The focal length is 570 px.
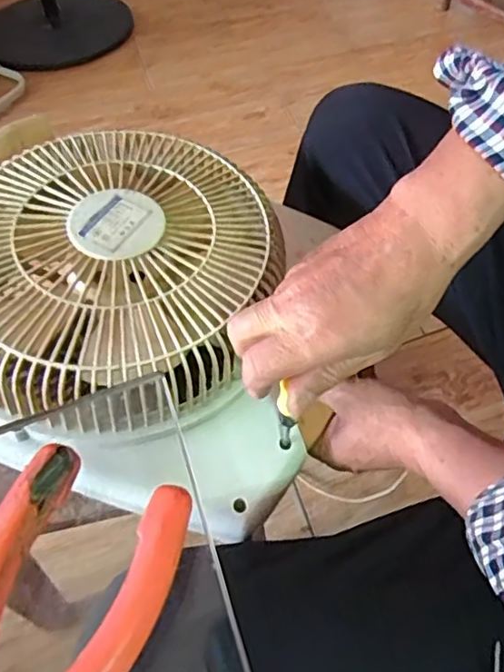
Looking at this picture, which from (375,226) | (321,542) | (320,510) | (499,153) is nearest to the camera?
(499,153)

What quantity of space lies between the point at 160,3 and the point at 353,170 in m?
1.336

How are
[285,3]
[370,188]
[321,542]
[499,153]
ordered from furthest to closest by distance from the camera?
[285,3]
[370,188]
[321,542]
[499,153]

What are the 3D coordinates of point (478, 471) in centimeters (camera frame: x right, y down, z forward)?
(14.3, 7.8, 37.2)

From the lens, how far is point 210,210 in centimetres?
46.1

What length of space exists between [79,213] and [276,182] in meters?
0.741

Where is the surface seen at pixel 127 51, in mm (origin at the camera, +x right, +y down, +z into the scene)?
(-316, -734, 1371)

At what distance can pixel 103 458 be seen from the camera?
1.397 ft

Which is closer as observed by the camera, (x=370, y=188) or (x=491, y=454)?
(x=491, y=454)

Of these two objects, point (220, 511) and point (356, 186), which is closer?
point (220, 511)

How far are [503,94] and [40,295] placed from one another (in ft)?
1.078

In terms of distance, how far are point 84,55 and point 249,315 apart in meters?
1.313

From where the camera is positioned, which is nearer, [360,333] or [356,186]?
[360,333]

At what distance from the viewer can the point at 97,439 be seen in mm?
424

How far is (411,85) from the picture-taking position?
130.2cm

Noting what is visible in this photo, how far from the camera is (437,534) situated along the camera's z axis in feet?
1.239

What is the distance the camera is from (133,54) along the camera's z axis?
1360 mm

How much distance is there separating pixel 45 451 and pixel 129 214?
0.292m

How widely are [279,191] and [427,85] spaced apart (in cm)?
52.7

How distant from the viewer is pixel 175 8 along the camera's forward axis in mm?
1483

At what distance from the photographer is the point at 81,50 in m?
1.375

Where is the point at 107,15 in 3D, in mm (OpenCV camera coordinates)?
(-385, -861, 1419)

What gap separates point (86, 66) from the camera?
1.358 m
